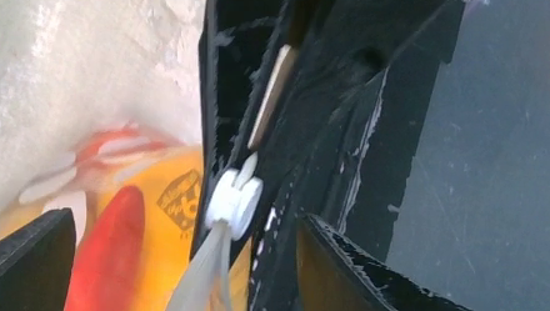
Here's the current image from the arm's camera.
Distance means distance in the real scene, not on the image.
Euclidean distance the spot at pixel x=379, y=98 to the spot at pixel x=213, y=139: 0.355 metres
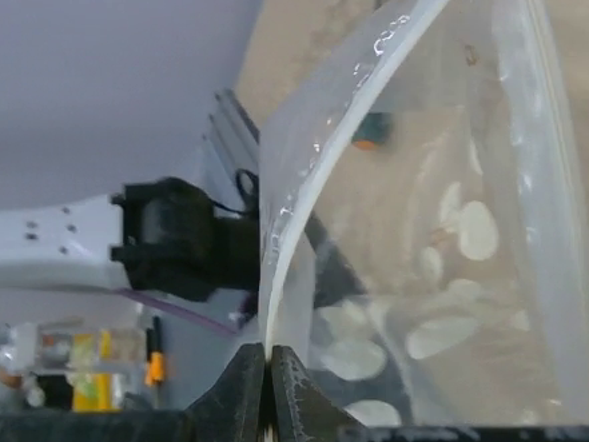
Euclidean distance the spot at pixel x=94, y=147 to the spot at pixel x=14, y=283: 0.311 metres
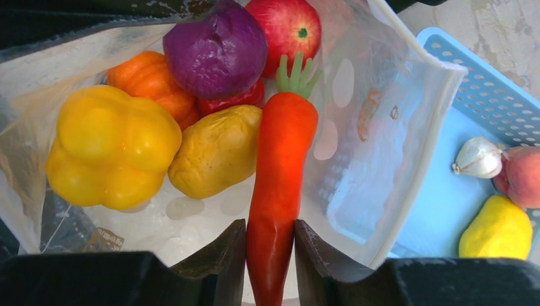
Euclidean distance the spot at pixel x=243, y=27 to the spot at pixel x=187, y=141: 0.086 metres
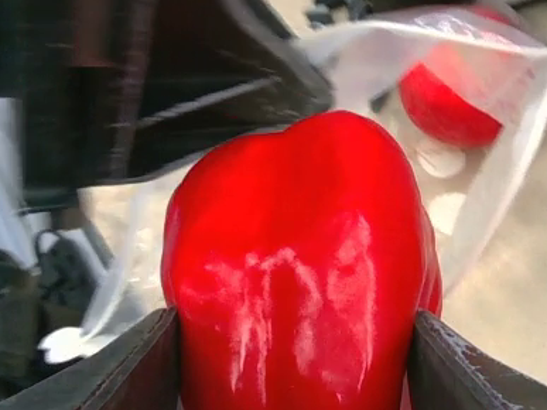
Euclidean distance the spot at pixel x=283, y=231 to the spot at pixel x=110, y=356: 0.042 metres
